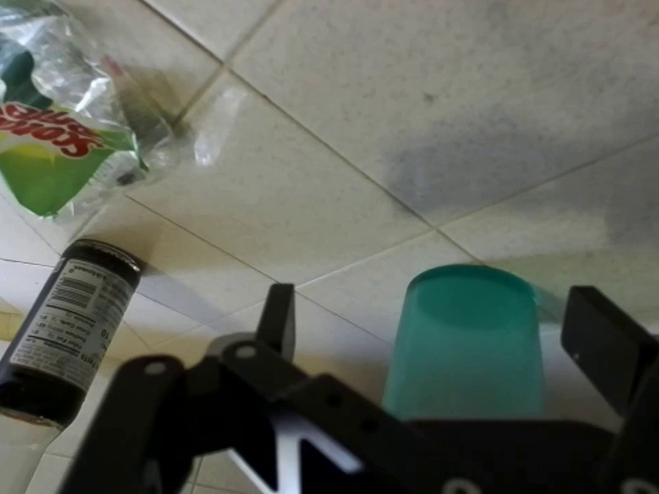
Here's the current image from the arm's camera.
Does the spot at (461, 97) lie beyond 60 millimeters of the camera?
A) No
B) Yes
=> B) Yes
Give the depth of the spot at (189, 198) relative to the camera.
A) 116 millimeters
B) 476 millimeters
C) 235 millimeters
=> C) 235 millimeters
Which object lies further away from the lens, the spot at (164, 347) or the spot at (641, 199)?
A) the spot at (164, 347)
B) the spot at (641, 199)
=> A) the spot at (164, 347)
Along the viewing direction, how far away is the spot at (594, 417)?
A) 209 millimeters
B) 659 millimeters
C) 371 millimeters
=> C) 371 millimeters
